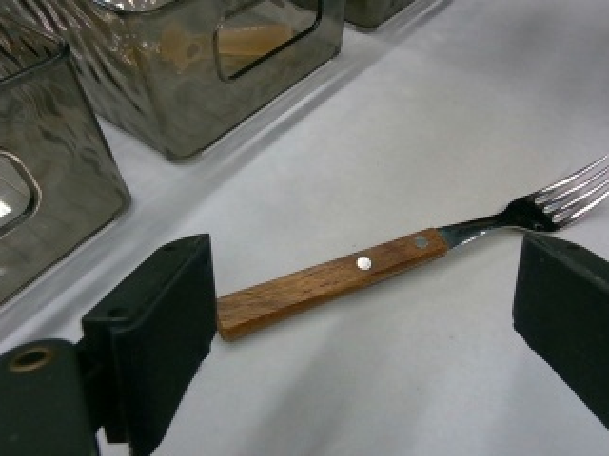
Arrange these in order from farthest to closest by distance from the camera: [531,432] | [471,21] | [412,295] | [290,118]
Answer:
[471,21] → [290,118] → [412,295] → [531,432]

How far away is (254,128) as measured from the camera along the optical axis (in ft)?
0.77

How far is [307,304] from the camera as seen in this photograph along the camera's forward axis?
0.522 ft

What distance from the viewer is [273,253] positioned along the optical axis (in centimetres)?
18.3

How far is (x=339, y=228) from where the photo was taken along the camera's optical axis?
192 millimetres

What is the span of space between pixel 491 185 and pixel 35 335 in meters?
0.21

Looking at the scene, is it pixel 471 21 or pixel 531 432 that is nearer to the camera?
pixel 531 432

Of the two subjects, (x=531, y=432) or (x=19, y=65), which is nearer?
(x=531, y=432)

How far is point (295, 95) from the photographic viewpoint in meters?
0.25

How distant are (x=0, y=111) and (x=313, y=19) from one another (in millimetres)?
178

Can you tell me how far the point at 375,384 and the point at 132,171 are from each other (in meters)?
0.15

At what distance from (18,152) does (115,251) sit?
5.6cm

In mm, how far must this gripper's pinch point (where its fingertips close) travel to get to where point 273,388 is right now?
67

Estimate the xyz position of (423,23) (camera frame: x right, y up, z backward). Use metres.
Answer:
(0.094, 0.161, -0.318)

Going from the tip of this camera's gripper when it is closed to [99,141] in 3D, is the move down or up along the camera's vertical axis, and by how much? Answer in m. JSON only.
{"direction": "up", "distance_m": 0.041}

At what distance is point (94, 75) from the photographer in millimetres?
206

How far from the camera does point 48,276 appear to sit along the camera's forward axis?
0.573 ft

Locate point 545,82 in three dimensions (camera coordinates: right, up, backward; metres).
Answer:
(0.166, 0.100, -0.272)

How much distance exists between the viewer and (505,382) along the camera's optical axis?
0.484 ft

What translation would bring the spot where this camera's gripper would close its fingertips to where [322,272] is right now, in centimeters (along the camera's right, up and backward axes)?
(-1.0, -1.0, -5.2)

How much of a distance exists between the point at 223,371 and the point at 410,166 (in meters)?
0.14

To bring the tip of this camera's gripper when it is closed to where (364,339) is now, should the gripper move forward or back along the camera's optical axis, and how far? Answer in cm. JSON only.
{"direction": "forward", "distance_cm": 4.6}

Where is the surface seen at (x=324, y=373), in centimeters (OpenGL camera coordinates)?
(0.8, -5.3, -15.0)

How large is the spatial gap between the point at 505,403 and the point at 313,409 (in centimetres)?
6.9

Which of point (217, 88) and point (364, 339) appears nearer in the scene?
point (364, 339)

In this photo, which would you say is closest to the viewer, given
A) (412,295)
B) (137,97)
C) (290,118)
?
(412,295)

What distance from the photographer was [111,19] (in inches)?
6.41
